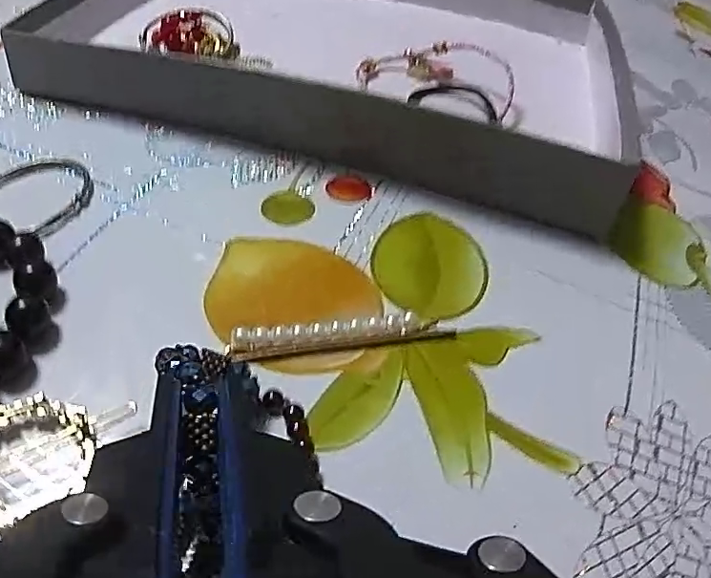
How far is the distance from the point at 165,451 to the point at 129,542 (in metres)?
0.02

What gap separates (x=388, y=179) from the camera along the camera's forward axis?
0.756ft

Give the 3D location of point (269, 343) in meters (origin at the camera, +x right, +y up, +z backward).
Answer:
(-0.025, -0.016, -0.171)

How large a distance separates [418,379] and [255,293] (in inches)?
2.29

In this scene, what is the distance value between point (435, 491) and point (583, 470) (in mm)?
45

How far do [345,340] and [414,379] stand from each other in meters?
0.02

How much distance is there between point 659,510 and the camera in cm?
14.7

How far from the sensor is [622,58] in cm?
25.4

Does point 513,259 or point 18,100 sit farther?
point 18,100

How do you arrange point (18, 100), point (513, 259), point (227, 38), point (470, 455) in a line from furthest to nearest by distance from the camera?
1. point (227, 38)
2. point (18, 100)
3. point (513, 259)
4. point (470, 455)

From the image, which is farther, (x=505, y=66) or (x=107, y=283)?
(x=505, y=66)

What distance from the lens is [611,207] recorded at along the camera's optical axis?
0.20 meters

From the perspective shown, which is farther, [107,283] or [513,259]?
[513,259]

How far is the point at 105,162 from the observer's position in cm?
22.4

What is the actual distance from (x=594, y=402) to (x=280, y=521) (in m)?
0.12

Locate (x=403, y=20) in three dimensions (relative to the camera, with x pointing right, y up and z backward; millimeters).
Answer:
(37, 162, -336)

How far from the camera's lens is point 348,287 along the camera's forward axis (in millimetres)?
191

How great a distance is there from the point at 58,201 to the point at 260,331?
0.339ft

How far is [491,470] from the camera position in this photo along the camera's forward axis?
0.15 metres

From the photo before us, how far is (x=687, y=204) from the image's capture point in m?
0.25

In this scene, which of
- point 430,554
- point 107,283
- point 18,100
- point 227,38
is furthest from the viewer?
point 227,38

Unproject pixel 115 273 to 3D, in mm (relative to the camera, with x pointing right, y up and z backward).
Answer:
(-79, 5, -184)

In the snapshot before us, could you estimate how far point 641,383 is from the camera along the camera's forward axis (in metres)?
0.18
